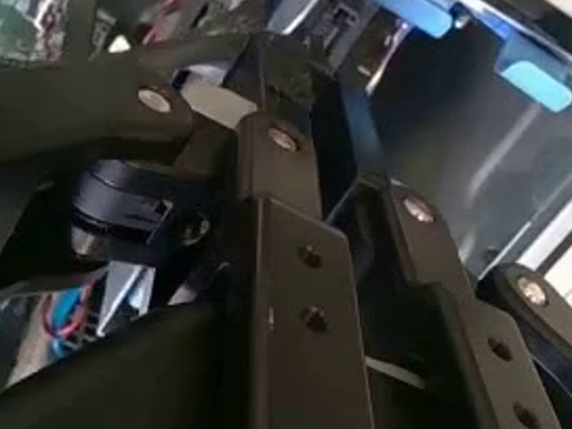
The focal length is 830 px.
Which is closer to where the photo was taken from, the surface at [312, 409] or the surface at [289, 28]? -> the surface at [312, 409]
closest to cam between the surface at [51, 7] and the surface at [299, 236]? -> the surface at [299, 236]
From this vantage point, how far off is the surface at [188, 362]? Answer in cm. -> 8.2 cm
Ranking the surface at [101, 402] and the surface at [394, 205] by distance from the camera, which comes out farther? -> the surface at [394, 205]
